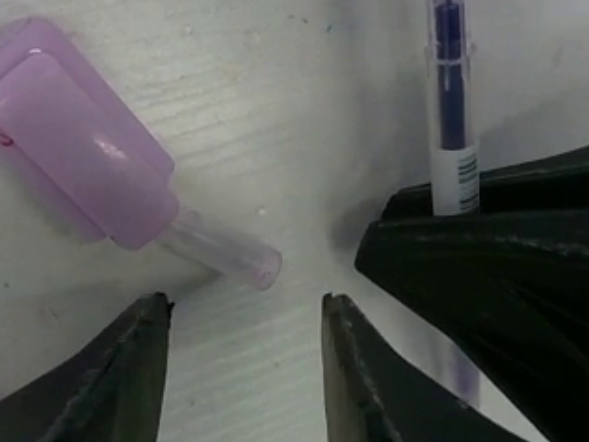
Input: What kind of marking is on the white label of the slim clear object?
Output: Dark stripes, like a barcode
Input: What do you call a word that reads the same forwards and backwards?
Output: A palindrome
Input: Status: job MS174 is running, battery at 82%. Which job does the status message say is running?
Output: MS174
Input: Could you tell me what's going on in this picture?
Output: A pen-like object with a clear barrel is held between black jaws above a pale surface, where a pinkish-purple object with a translucent tube also lies.
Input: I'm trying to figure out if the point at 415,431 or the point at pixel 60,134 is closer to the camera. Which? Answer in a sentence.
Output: The point at 415,431 is nearer.
